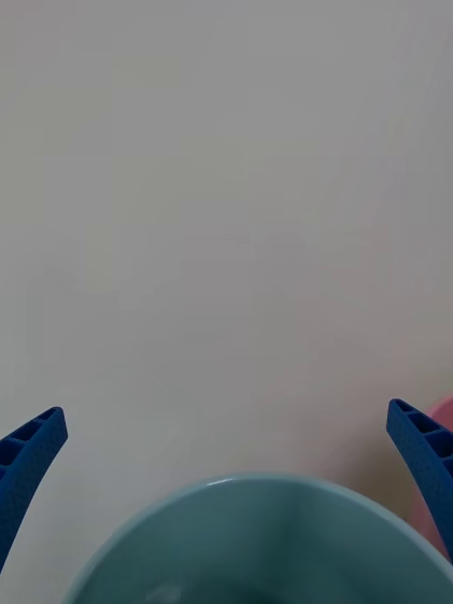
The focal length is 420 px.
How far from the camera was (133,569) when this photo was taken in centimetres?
20.1

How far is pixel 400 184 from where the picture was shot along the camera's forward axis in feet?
0.988

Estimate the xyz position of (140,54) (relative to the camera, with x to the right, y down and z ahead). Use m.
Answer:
(-0.059, -0.169, 0.284)

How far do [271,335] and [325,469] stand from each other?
11.4 centimetres

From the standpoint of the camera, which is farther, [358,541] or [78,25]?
[78,25]

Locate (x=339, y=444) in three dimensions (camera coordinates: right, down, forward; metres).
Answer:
(0.085, 0.107, 0.317)

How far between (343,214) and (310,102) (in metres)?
0.081

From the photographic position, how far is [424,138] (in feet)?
0.987

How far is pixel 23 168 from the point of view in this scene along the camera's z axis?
264 millimetres

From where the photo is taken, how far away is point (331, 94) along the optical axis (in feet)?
0.955

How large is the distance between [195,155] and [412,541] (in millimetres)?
251

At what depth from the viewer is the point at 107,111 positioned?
284mm

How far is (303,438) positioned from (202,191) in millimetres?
191

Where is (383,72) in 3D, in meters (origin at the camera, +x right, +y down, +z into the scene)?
(0.110, -0.161, 0.292)

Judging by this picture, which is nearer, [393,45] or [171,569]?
[171,569]

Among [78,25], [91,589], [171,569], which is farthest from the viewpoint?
[78,25]

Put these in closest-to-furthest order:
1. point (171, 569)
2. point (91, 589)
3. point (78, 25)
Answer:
1. point (91, 589)
2. point (171, 569)
3. point (78, 25)

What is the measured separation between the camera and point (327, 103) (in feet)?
0.956

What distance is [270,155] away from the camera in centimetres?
29.0

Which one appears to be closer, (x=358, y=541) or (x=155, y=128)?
(x=358, y=541)

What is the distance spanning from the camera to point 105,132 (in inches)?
11.19

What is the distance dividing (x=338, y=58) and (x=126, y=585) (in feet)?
1.109

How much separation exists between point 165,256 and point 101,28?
6.30 inches
